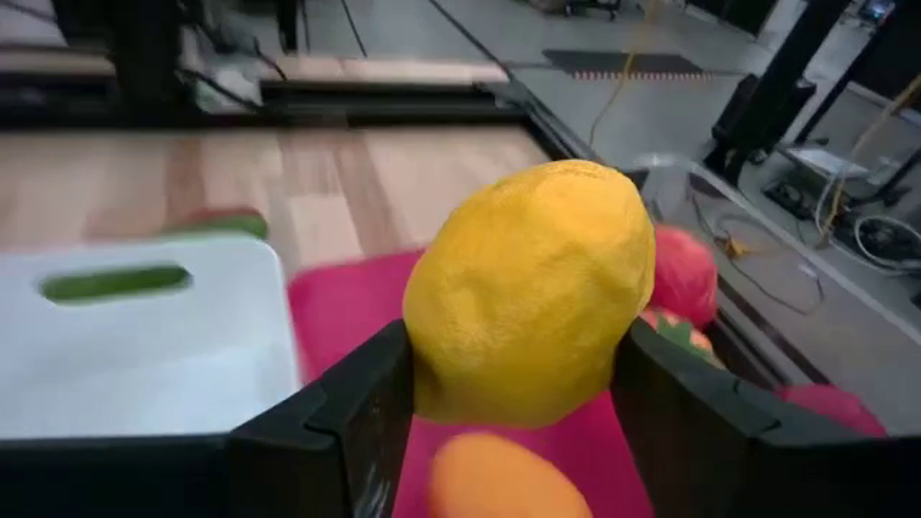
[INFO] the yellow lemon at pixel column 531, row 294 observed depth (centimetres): 9
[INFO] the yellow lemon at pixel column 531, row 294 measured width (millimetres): 51
